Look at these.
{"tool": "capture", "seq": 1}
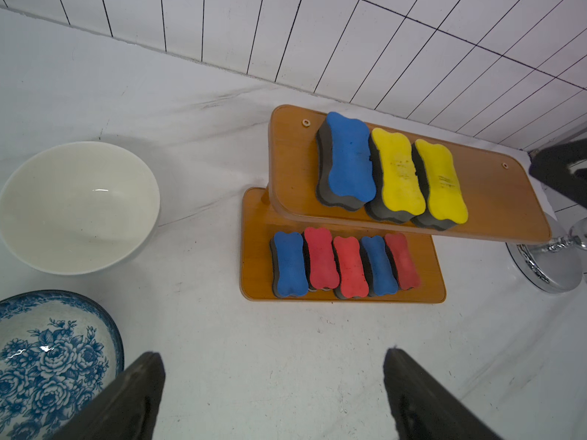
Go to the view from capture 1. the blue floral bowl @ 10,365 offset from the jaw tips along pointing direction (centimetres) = 6.6
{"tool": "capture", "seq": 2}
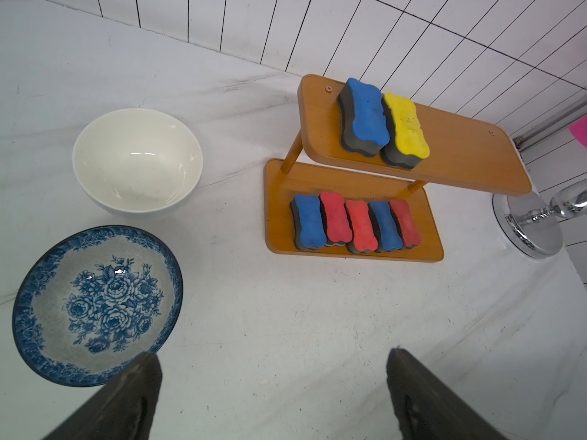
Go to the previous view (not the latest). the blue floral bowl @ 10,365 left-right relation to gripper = left
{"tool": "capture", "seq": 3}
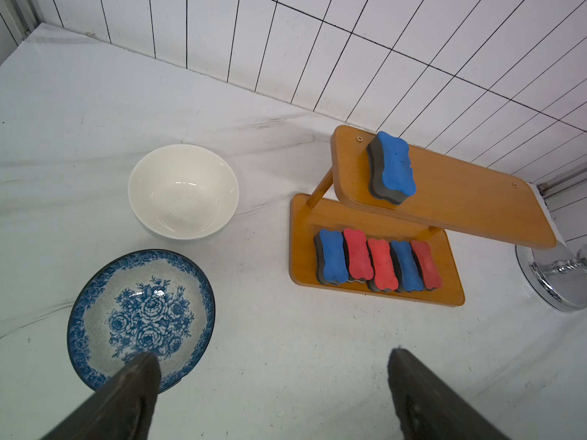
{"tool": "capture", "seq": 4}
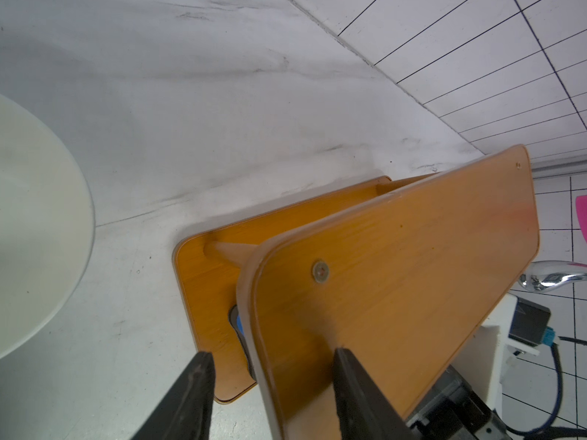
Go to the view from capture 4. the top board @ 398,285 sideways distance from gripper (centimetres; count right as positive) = +5.8
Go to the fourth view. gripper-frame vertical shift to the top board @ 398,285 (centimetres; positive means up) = +1.4
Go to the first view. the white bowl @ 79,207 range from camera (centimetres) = 26.3
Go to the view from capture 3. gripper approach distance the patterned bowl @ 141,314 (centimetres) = 12.9
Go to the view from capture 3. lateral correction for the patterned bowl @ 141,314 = left
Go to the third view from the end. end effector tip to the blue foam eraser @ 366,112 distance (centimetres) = 20.7
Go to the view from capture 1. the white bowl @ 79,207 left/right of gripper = left
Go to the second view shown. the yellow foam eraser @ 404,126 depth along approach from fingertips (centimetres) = 17.8
